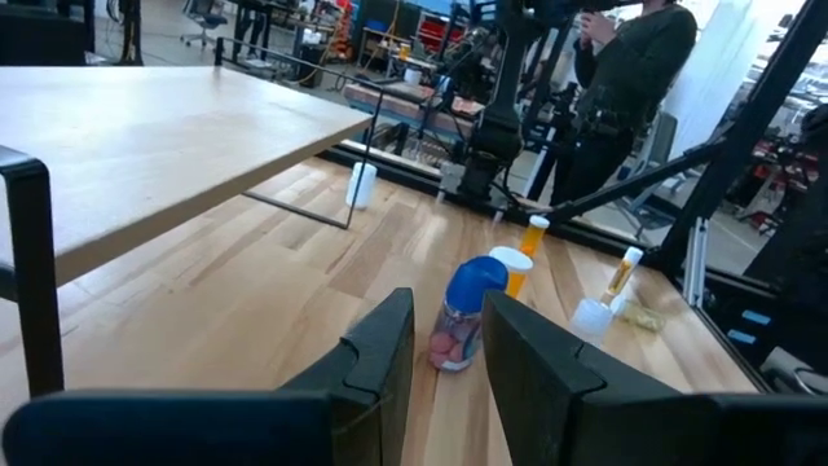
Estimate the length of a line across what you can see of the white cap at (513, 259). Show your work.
Actual size ≈ 4.5 cm
Edge pixels: (494, 247), (528, 270)
Apparent size = √((528 - 494)² + (270 - 247)²) = 41 px
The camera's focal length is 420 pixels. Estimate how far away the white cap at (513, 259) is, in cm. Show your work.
Depth = focal length · actual size / apparent size = 420 · 4.5 / 41 = 46.1 cm
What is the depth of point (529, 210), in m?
0.757
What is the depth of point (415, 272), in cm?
49.1
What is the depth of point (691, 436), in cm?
3.9
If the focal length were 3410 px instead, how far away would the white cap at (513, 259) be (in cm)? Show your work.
Depth = focal length · actual size / apparent size = 3410 · 4.5 / 41 = 374.3 cm
